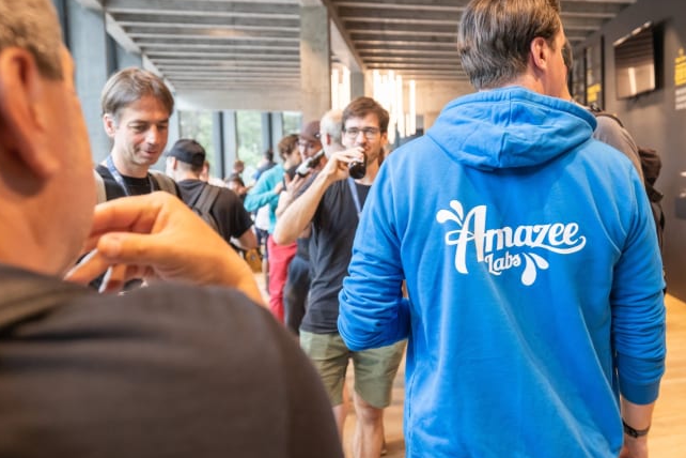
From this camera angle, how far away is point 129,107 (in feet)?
6.76

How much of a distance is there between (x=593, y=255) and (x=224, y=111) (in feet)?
59.0

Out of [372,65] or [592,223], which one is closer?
[592,223]

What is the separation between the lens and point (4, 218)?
464mm

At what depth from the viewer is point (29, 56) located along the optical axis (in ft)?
1.47

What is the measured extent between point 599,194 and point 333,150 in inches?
83.2

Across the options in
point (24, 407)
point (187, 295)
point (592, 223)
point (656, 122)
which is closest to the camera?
point (24, 407)

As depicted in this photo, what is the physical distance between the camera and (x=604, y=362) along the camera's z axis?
3.93 feet

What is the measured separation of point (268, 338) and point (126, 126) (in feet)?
6.02

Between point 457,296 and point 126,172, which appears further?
point 126,172

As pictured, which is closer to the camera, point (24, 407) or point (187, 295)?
point (24, 407)

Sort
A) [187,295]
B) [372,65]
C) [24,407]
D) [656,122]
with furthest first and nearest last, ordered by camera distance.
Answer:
[372,65] > [656,122] > [187,295] > [24,407]

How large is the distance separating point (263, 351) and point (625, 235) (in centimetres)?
96

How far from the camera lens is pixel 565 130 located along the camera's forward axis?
1105 mm

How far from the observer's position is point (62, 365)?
15.0 inches

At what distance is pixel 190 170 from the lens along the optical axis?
3.20 metres

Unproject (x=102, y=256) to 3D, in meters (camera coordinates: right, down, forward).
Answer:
(-0.26, 0.03, 0.62)

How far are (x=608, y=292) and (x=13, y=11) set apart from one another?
44.6 inches

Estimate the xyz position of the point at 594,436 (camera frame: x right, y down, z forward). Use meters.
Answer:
(0.53, 0.43, 1.15)

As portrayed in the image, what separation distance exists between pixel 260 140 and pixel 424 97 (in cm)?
614

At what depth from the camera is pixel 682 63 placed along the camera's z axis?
5690 millimetres

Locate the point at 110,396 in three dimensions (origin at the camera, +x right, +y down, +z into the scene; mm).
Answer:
(-152, 109, 383)

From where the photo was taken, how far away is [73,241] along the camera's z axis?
0.55m
